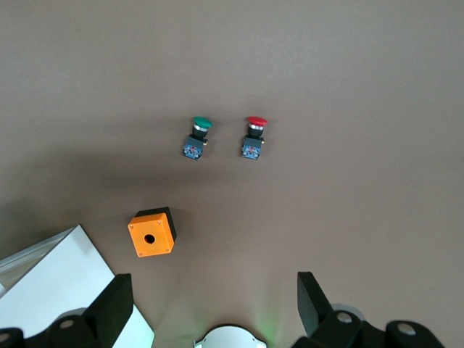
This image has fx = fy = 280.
[request] In a straight line, how far is the green button at <201, 122> from the fingertips? Use cm.
[reply] 40.5 cm.
[request] Does the orange box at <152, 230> appear on the right-hand side relative to the gripper?
[reply] Nope.
[request] Is the red-capped button at <257, 121> left or right of the gripper, and by how much? Use cm.
[reply] Right 5.9 cm.
